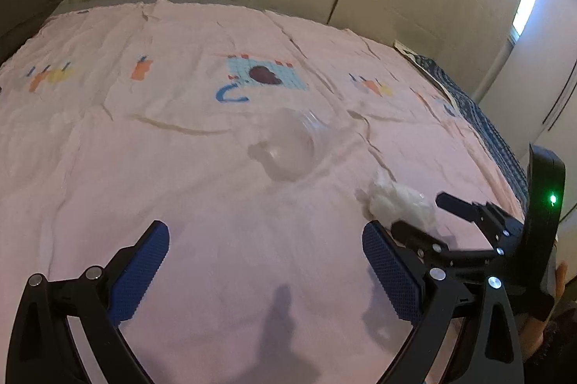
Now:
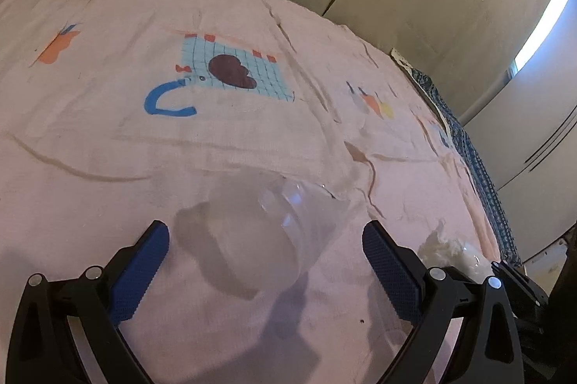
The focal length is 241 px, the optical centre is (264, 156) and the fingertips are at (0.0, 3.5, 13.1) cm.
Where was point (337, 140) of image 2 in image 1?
[341, 109]
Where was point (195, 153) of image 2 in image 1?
[253, 118]
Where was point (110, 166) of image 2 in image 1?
[206, 126]
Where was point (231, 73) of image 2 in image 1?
[264, 76]
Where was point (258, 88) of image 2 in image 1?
[283, 84]
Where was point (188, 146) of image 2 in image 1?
[248, 115]
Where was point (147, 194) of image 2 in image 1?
[230, 139]
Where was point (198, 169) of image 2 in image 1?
[256, 125]
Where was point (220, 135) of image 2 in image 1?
[265, 109]
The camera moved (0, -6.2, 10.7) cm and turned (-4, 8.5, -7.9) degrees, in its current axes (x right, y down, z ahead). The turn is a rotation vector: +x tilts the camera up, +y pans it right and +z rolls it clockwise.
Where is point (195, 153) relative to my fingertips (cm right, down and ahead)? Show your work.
Same point in image 1: (253, 118)
Lens distortion: small
Without the rotation = (253, 118) rotated by (4, -8.5, 7.9) degrees = (223, 96)
Parallax in y = 96 − 153 = -57 px
Pixels from centre = 96 − 156 = -60 px
Depth = (focal length × move down − pixels from centre × move ahead) / parallax = (241 × (-6.2) − (-60) × 10.7) / (-57) = (-1494.2 − (-642)) / (-57) = -852.2 / (-57) = 15.0 cm
Right of the camera = (x − centre x) × depth / focal length = (195 − 264) × 15.0 / 241 = -4.3 cm
Down from the camera = (y − centre y) × depth / focal length = (153 − 156) × 15.0 / 241 = -0.2 cm
From the fingertips = (right, down, depth) − fingertips = (-4.3, -0.2, 15.0) − (0.0, 3.5, 13.1) = (-4.3, -3.7, 1.9) cm
Between the fingers? no
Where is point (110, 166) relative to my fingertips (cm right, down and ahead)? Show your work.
Same point in image 1: (206, 126)
Lens distortion: large, but it mostly cancels out here
Without the rotation = (206, 126) rotated by (4, -8.5, 7.9) degrees = (172, 96)
Parallax in y = 96 − 166 = -70 px
Pixels from centre = 96 − 156 = -60 px
Depth = (focal length × move down − pixels from centre × move ahead) / parallax = (241 × (-6.2) − (-60) × 10.7) / (-70) = (-1494.2 − (-642)) / (-70) = -852.2 / (-70) = 12.2 cm
Right of the camera ≈ -9.2 cm
Down from the camera ≈ 0.6 cm
From the fingertips = (right, down, depth) − fingertips = (-9.2, 0.6, 12.2) − (0.0, 3.5, 13.1) = (-9.2, -2.9, -0.9) cm
Between the fingers? no
